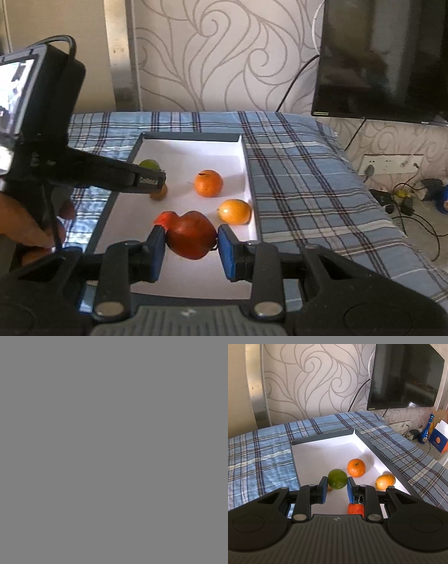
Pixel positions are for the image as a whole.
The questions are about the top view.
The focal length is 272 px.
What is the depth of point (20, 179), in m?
0.125
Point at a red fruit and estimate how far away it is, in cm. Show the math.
Location: (191, 238)
Edge pixels: (174, 251), (209, 221)
Size in the image = √((209 − 174)² + (251 − 221)²) = 46 px
Real size ≈ 2.4 cm
Distance = focal length × real size ÷ size in the image = 272 × 2.4 ÷ 46 = 14.2 cm
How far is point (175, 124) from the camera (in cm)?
54.7
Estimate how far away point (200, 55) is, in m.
0.638
